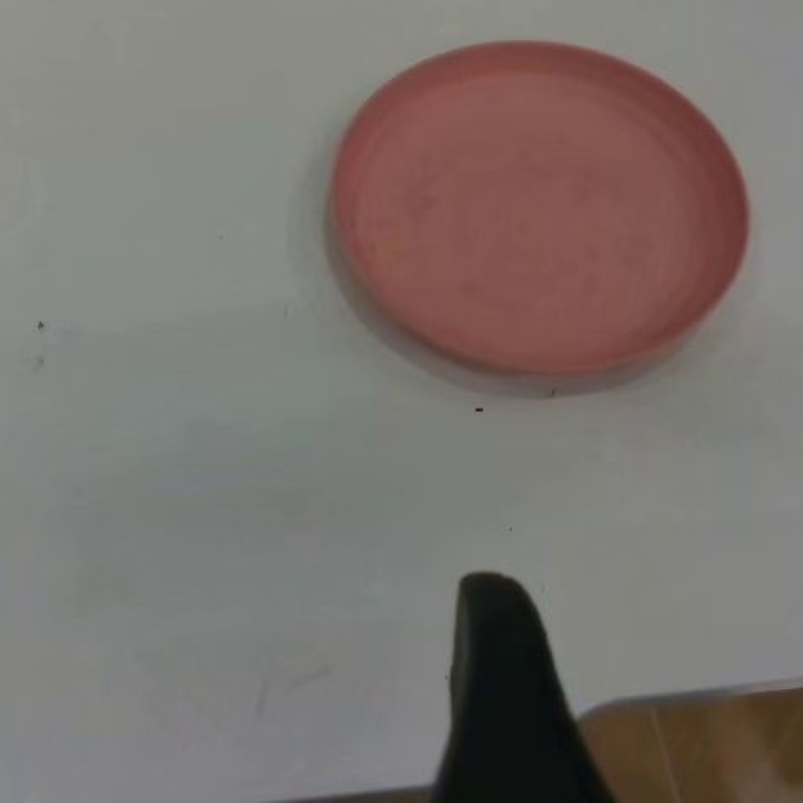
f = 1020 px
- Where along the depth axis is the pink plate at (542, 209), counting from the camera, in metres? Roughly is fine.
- 0.52 metres
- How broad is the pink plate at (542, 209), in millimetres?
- 202 millimetres
